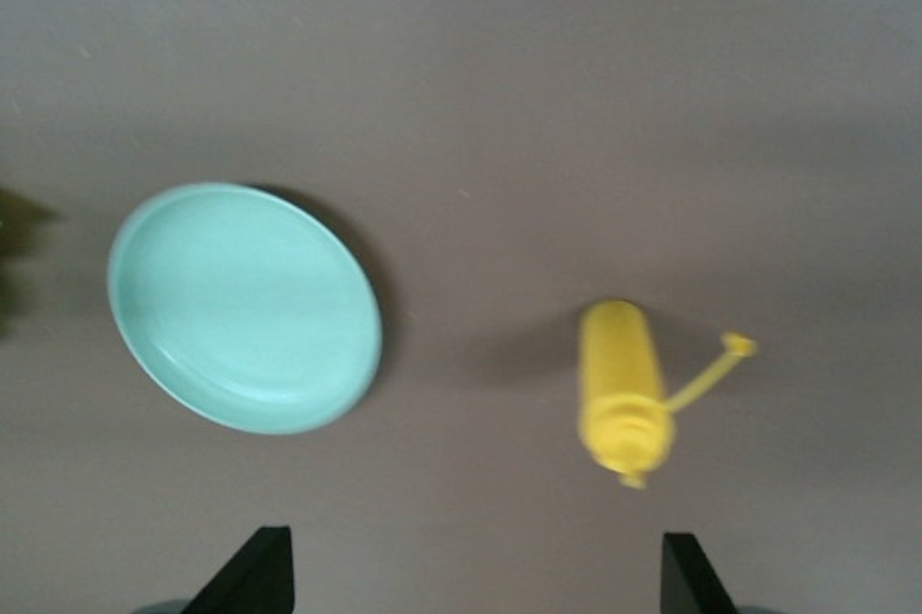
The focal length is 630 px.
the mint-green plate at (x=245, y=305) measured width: 20cm
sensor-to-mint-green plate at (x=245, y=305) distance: 48cm
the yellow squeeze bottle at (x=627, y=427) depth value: 34cm
